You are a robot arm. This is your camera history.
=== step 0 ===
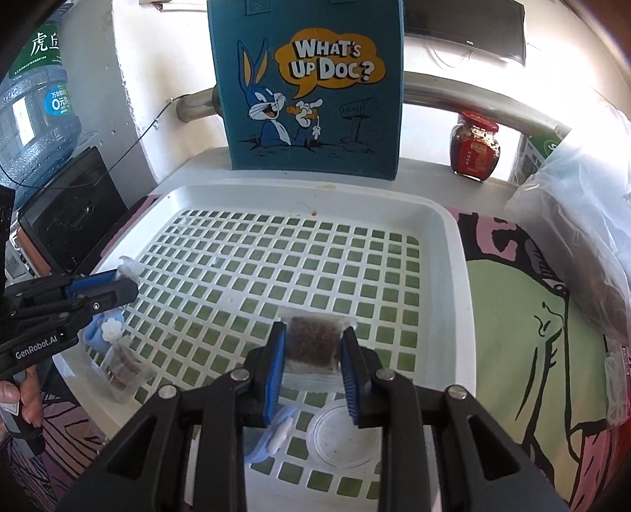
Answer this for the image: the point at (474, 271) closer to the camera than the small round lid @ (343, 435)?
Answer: No
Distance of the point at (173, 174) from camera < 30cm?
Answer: No
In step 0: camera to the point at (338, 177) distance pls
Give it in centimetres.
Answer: 31.1
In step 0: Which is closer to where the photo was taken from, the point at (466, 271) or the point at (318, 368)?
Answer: point at (318, 368)
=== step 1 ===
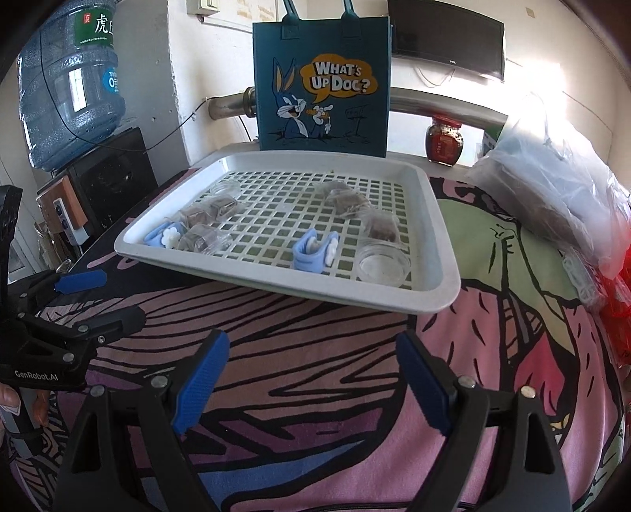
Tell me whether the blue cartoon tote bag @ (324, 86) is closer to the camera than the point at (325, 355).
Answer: No
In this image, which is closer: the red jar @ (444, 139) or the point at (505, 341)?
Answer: point at (505, 341)
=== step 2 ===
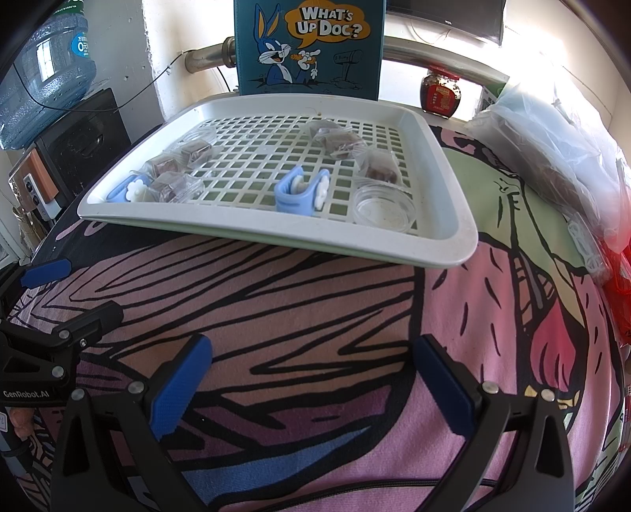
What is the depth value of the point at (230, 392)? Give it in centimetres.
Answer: 9.9
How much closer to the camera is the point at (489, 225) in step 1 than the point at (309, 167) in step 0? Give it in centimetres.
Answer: 8.1
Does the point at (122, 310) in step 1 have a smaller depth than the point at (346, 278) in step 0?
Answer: Yes
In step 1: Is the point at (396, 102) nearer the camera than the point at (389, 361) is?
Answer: No
